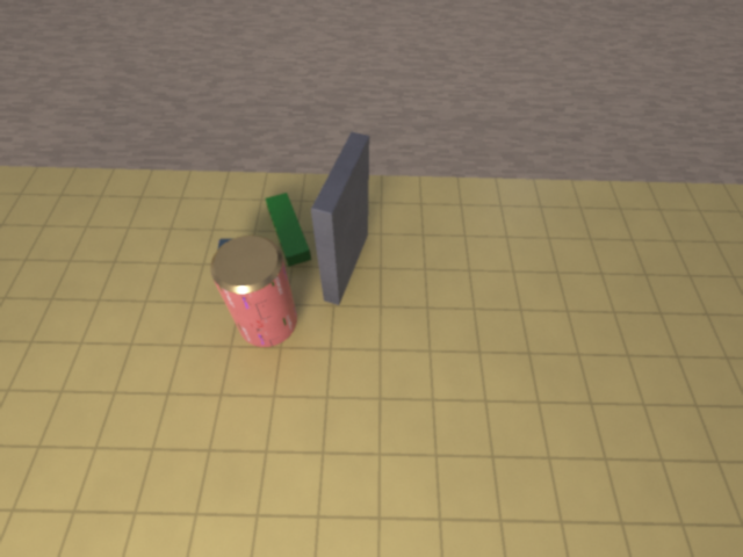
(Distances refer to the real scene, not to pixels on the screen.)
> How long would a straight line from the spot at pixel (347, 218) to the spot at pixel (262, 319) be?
13.2 cm
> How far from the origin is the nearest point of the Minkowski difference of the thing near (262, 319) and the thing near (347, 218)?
3.5 cm
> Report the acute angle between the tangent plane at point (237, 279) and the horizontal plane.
0 degrees
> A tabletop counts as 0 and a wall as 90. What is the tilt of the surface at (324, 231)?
90 degrees
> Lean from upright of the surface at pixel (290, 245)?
89 degrees
